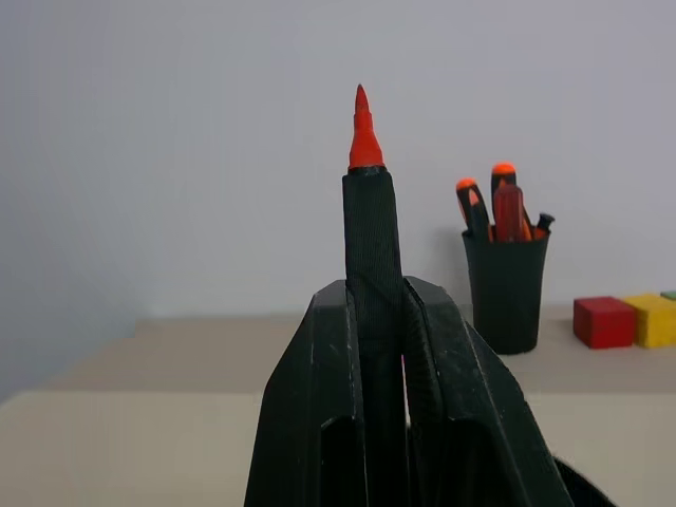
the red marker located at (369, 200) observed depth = 4 in.
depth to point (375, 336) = 3 in.
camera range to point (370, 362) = 3 in.
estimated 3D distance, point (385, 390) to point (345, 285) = 1 in.
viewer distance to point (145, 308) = 23 in.
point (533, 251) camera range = 15 in.
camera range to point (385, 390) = 3 in.
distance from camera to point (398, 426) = 3 in.
